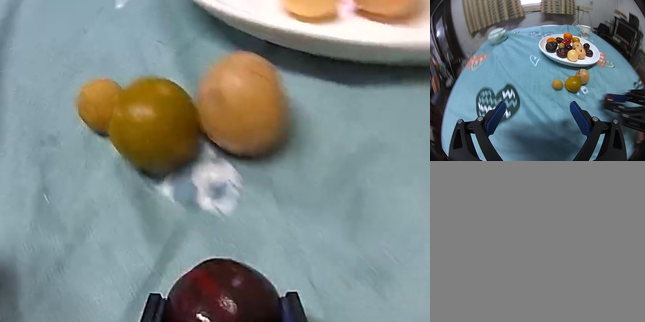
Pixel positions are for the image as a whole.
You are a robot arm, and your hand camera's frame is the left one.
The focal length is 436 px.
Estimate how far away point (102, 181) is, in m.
0.192
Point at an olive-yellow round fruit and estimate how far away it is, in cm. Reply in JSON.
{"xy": [154, 123], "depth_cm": 16.9}
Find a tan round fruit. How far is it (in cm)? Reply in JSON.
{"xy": [243, 102], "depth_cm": 16.2}
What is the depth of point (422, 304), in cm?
13.7
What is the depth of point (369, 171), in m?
0.168
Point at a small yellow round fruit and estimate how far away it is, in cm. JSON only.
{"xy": [99, 104], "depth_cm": 19.8}
